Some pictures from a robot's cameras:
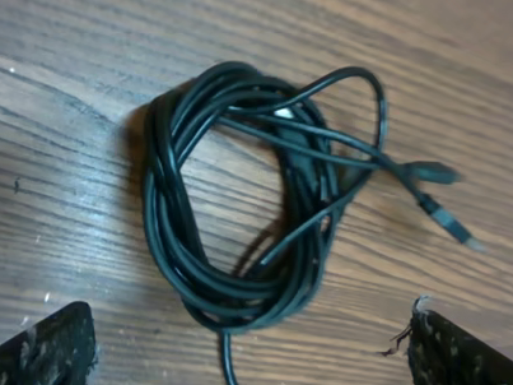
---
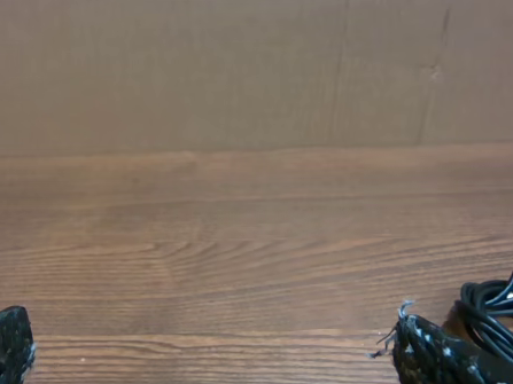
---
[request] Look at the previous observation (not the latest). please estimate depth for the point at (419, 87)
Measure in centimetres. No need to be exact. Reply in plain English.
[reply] Somewhere near 26 centimetres.
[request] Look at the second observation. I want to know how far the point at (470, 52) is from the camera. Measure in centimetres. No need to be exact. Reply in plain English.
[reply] Roughly 59 centimetres from the viewpoint.
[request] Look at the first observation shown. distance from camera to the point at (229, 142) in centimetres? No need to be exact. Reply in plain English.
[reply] It's roughly 20 centimetres from the lens.
